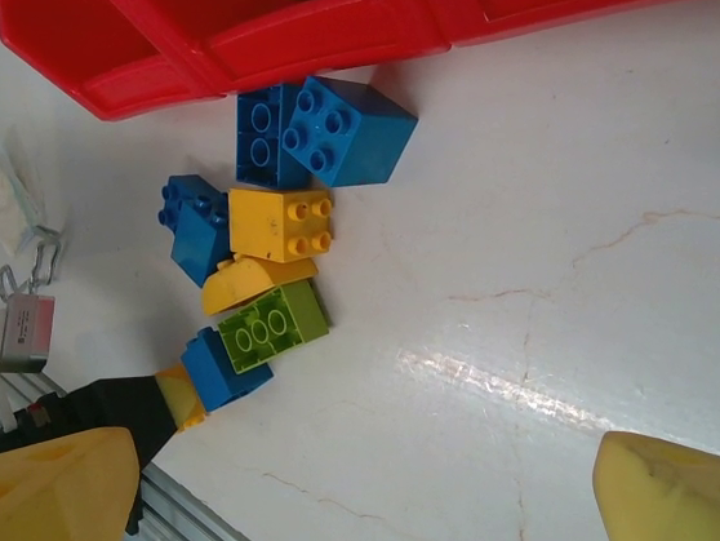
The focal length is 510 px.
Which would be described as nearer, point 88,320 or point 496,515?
point 496,515

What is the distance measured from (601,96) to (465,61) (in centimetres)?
5.3

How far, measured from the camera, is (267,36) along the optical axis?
0.197 metres

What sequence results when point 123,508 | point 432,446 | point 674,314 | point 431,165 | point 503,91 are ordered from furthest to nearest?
point 432,446
point 431,165
point 503,91
point 674,314
point 123,508

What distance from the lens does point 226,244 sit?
0.268m

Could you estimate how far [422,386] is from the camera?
0.773 feet

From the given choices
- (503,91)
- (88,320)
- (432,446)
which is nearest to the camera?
(503,91)

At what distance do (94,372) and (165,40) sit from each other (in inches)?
13.98

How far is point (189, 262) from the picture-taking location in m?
0.279

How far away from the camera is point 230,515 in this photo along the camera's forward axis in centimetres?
36.4

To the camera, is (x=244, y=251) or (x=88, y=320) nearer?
(x=244, y=251)

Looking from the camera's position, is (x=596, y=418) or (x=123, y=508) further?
(x=596, y=418)

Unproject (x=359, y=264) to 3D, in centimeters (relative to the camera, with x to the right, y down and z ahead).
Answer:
(0.0, -0.3, 24.5)

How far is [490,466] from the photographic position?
0.221m

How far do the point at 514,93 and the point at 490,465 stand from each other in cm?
15.4

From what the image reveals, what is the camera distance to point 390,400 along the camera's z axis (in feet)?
0.817

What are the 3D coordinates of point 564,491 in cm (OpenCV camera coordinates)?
(8.2, 8.9, 20.2)

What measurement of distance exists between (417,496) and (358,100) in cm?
18.8

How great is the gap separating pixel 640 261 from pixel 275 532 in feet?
0.930

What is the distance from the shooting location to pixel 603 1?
0.129 metres

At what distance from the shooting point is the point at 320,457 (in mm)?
289

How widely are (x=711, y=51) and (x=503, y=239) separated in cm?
8.7

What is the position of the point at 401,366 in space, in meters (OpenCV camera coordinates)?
(0.020, 0.045, 0.241)
